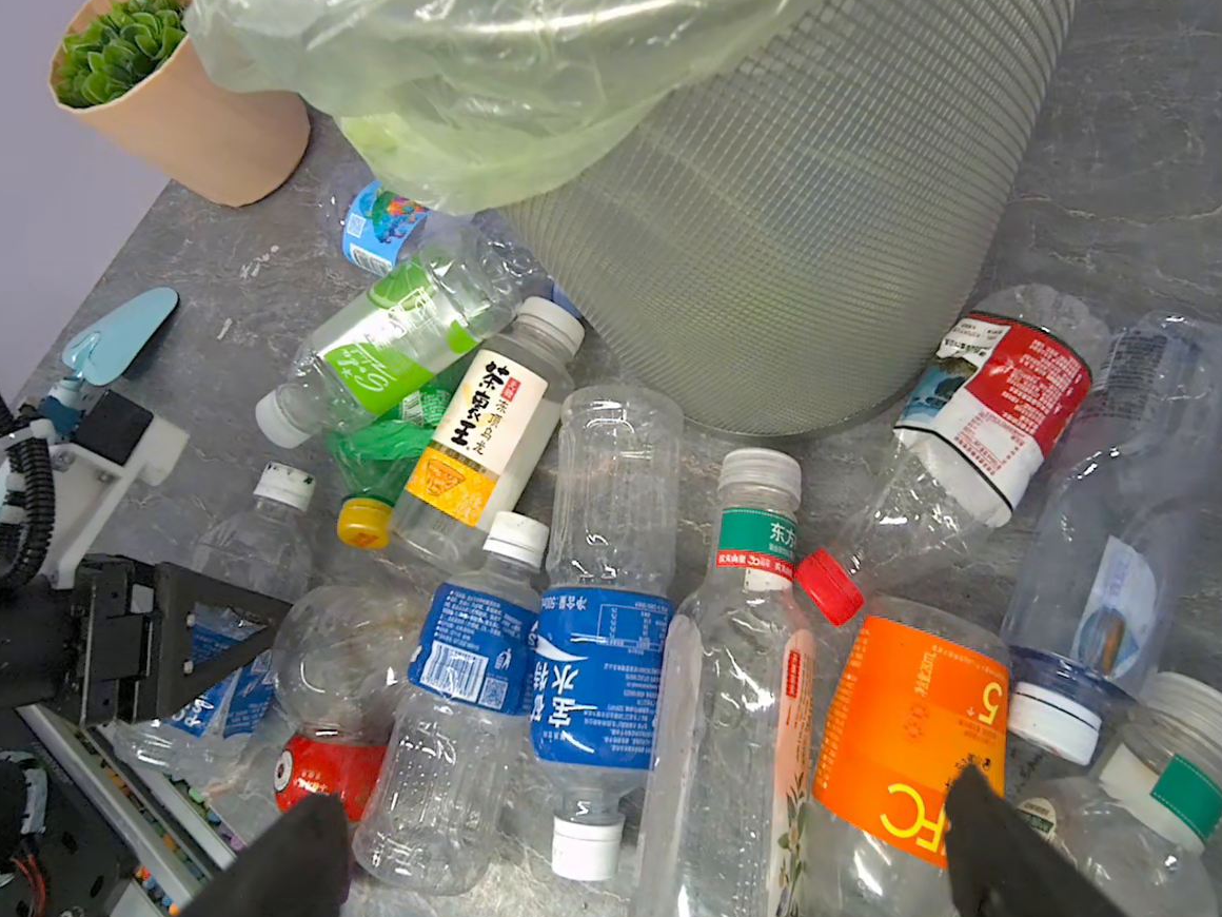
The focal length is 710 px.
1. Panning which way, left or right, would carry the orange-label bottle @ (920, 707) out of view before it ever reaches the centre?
left
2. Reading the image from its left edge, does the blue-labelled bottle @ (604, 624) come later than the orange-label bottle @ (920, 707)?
no
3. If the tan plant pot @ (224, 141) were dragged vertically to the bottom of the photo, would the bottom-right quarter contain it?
no
